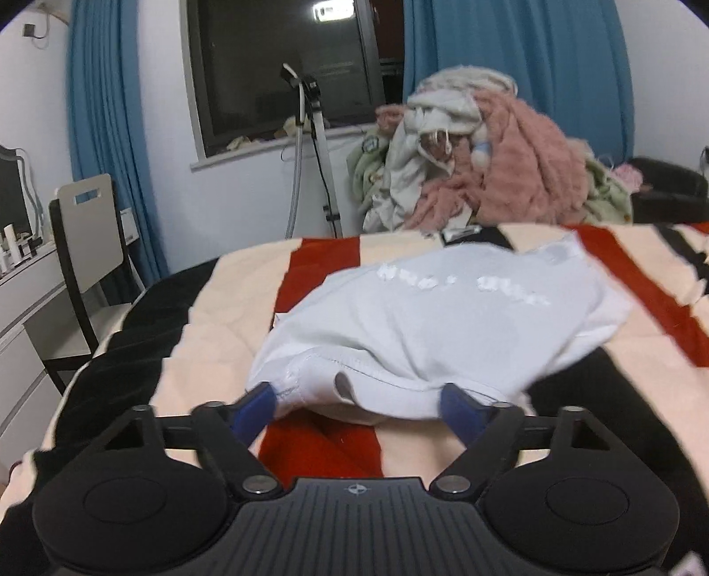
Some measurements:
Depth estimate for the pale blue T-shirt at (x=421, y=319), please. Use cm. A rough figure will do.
roughly 21 centimetres
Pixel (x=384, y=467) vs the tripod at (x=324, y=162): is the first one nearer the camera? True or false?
true
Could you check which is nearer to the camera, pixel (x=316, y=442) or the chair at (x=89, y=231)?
pixel (x=316, y=442)
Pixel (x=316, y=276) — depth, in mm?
roughly 370 millimetres
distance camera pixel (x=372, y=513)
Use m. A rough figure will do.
roughly 0.05 metres
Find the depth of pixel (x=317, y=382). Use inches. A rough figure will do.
roughly 6 inches
